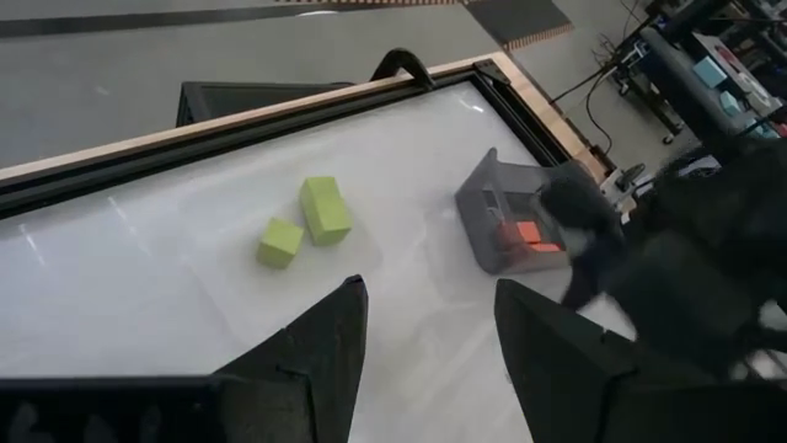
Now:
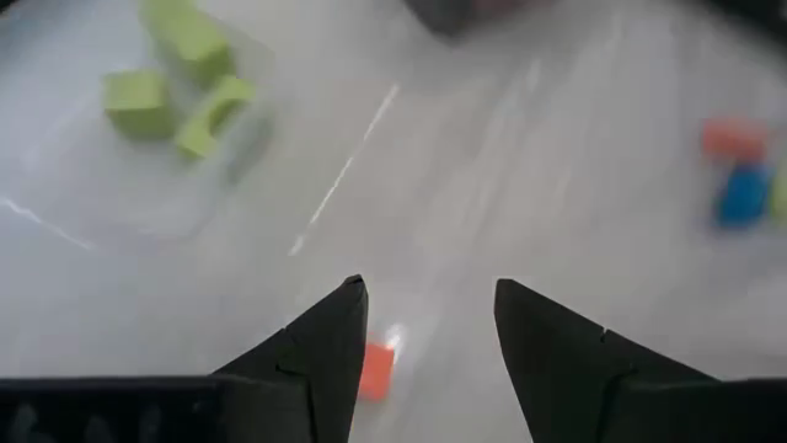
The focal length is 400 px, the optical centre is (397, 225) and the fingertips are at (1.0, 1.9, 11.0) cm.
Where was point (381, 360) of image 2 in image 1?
out of view
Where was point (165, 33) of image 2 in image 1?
[316, 207]
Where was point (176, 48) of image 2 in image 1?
[319, 219]
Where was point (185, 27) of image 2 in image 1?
[329, 208]
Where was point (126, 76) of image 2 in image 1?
[280, 224]
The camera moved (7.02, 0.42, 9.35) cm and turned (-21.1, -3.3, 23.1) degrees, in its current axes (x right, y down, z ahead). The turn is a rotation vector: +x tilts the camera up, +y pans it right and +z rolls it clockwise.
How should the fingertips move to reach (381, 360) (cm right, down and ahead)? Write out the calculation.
Match in image 1: out of view, so can't triangulate
Estimated depth ~ 22.6 cm
Right of the camera = (x - centre x) * depth / focal length = (381 - 397) * 22.6 / 400 = -0.9 cm
Down from the camera = (y - centre y) * depth / focal length = (360 - 225) * 22.6 / 400 = 7.6 cm
Offset = (right, down, depth) - fingertips = (-0.9, 7.6, 22.6) - (1.0, 1.9, 11.0) = (-1.9, 5.7, 11.6) cm
Between the fingers? no
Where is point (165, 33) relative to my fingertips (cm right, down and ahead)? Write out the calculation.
Match in image 1: (316, 207)
Lens distortion: small
Without the rotation = (316, 207) rotated by (21.1, 3.3, -23.1) degrees = (303, 87)
Disparity in x = 303 - 165 = 138 px
Pixels from centre = 303 - 397 = -94 px
Depth = (focal length * move right - pixels from centre * move ahead) / disparity = (400 * 7.02 - (-94) * 9.35) / 138 = (2808 - (-878.9)) / 138 = 3686.9 / 138 = 26.7 cm
Right of the camera ~ -15.7 cm
Down from the camera ~ -13.0 cm
Offset = (right, down, depth) - fingertips = (-15.7, -13.0, 26.7) - (1.0, 1.9, 11.0) = (-16.7, -14.9, 15.7) cm
Between the fingers? no
